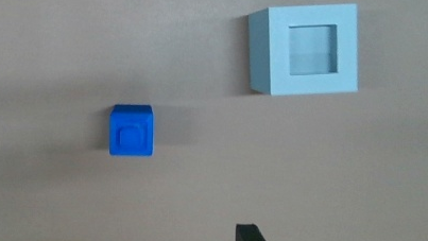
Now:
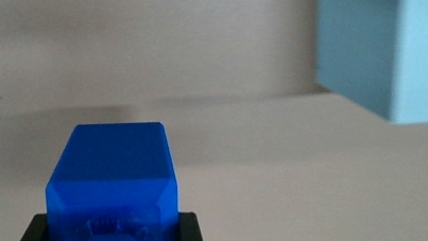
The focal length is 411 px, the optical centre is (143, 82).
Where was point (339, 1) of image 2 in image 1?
[254, 46]
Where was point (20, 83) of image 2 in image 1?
[99, 84]
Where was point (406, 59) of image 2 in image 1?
[273, 67]
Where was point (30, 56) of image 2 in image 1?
[105, 70]
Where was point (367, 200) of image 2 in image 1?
[283, 157]
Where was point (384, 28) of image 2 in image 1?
[266, 55]
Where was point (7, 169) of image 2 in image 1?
[88, 130]
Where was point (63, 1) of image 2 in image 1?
[123, 44]
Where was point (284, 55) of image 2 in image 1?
[233, 74]
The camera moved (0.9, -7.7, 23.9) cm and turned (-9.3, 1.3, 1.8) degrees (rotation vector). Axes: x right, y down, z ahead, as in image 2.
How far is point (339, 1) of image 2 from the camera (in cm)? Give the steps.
In image 1: (254, 46)
Lens distortion: small
Without the rotation = (254, 46) rotated by (9.3, -1.3, -1.8) degrees = (245, -26)
Shift in x = 245 − 339 = -94 px
Pixels from centre = 245 − 143 = 102 px
Depth = (focal length × move right − pixels from centre × move ahead) / shift = (411 × 0.9 − 102 × 23.9) / (-94) = (369.9 − 2437.8) / (-94) = -2067.9 / (-94) = 22.0 cm
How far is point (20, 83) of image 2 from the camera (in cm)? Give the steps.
In image 1: (99, 84)
Lens distortion: small
Without the rotation = (99, 84) rotated by (9.3, -1.3, -1.8) degrees = (88, 18)
Shift in x = 88 − 20 = 68 px
Pixels from centre = 88 − 143 = -55 px
Depth = (focal length × move right − pixels from centre × move ahead) / shift = (411 × 0.9 − (-55) × 23.9) / 68 = (369.9 − (-1314.5)) / 68 = 1684.4 / 68 = 24.8 cm
